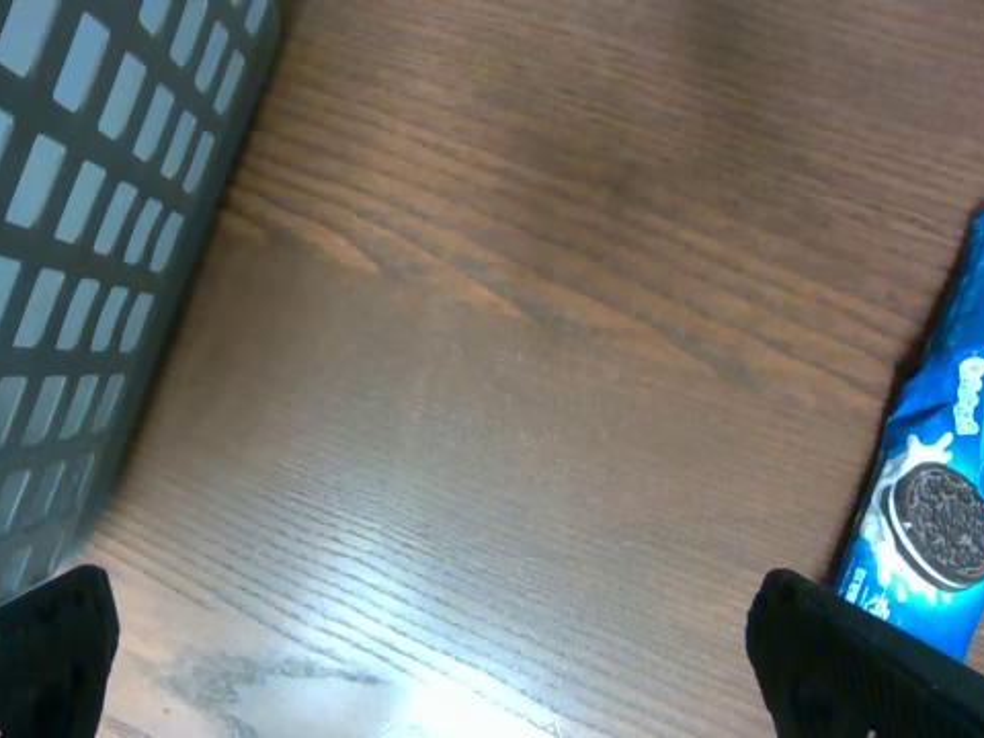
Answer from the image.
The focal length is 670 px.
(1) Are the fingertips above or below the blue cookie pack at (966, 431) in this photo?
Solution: below
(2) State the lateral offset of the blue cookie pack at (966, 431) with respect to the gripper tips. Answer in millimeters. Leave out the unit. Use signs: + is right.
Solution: 212
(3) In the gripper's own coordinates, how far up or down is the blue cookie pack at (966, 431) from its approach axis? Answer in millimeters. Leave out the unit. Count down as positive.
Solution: 63
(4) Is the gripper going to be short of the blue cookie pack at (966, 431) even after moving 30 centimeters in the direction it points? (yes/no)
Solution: no
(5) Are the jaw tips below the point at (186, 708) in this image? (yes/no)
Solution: no
